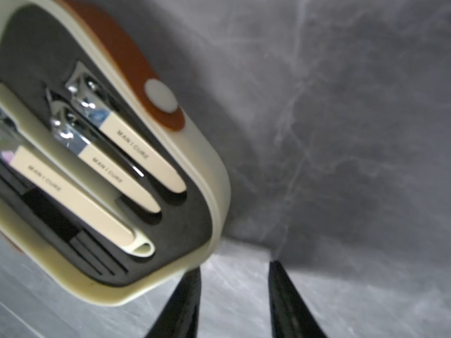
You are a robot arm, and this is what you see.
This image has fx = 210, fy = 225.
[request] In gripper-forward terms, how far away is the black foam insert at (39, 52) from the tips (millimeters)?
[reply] 9 mm or so.
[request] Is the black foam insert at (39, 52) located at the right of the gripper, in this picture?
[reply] No.
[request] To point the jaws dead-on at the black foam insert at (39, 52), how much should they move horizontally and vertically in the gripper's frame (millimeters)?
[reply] The in-plane displacement from the gripper axis to the black foam insert at (39, 52) amounts to 58 mm to the left and 86 mm up.
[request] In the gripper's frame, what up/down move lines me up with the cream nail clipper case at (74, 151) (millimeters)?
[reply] The gripper's vertical error to the cream nail clipper case at (74, 151), expressed in its own frame, is 55 mm up.
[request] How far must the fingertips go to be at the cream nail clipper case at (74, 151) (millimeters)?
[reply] I estimate 78 mm.
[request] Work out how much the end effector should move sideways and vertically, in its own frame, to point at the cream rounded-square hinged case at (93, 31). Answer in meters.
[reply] Move the gripper 0.04 m to the left and 0.09 m up.
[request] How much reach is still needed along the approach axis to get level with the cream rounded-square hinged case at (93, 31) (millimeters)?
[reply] About 7 mm along the axis.
